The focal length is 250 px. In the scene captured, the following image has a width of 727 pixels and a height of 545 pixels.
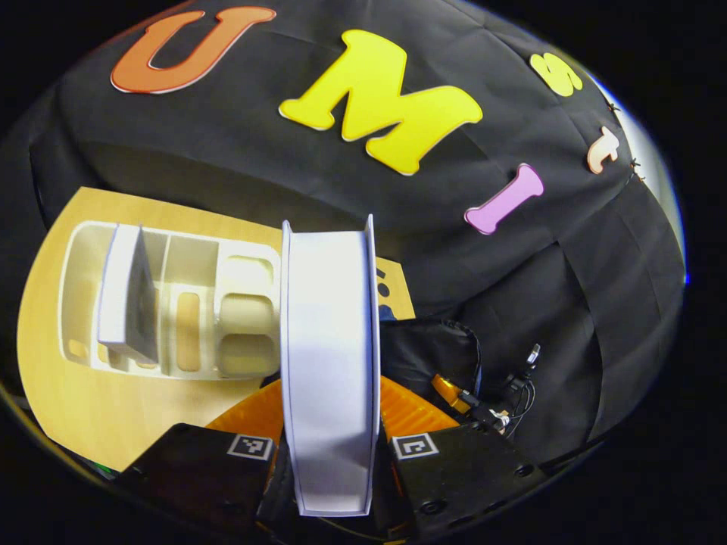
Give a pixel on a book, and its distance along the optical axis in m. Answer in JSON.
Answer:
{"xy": [329, 356], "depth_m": 0.094}

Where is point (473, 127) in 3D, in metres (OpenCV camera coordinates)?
(0.260, -0.362, 0.401)

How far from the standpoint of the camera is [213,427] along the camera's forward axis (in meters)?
0.066

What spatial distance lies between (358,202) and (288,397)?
0.581 metres

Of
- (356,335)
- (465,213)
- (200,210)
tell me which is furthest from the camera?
(465,213)

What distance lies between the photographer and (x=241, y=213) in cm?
55.6

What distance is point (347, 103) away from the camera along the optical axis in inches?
13.08

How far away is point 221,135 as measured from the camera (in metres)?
0.328

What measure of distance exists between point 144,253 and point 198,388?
11.58 inches

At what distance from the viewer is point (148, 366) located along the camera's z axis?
0.267 meters

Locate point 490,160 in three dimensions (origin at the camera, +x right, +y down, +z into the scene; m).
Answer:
(0.335, -0.318, 0.490)

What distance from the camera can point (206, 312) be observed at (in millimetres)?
405

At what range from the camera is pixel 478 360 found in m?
0.360

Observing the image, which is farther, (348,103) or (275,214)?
(275,214)

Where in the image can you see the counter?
[74, 401]

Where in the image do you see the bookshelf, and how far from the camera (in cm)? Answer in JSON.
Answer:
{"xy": [181, 310], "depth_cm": 37.5}

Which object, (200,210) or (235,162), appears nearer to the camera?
(235,162)

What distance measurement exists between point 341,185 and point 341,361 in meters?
0.521

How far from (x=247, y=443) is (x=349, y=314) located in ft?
0.240

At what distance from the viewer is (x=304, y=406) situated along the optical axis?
86 mm
